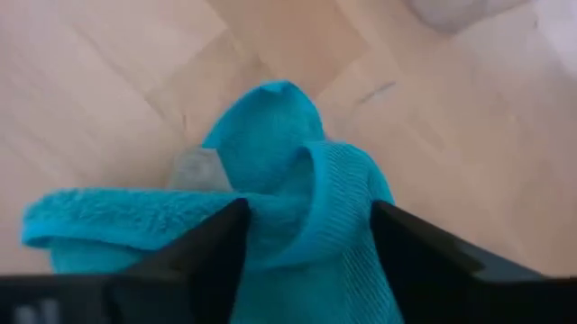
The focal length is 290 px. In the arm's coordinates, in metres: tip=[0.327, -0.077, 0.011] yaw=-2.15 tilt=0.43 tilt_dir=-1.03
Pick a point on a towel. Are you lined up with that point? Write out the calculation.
Towel: at (297, 171)
Where the gripper would land: (318, 212)
Gap right in the image ≈ -0.005 m
Gap up in the image ≈ 0.016 m
Image right, in the arm's axes = (cos(yaw), sin(yaw)) = (cos(-2.15), sin(-2.15)) = (-0.547, -0.837)
Image up, in the arm's axes = (-sin(yaw), cos(yaw)) = (0.837, -0.547)
Move = gap right × image right + gap up × image up = -0.005 × (-0.547, -0.837) + 0.016 × (0.837, -0.547) = (0.016, -0.005) m
Goal = tip + move = (0.327, -0.077) + (0.016, -0.005) = (0.343, -0.082) m
Distance to move = √(0.016² + (-0.005)²) = 0.017 m
Lined up (within 0.02 m)? 0.017 < 0.02, so yes
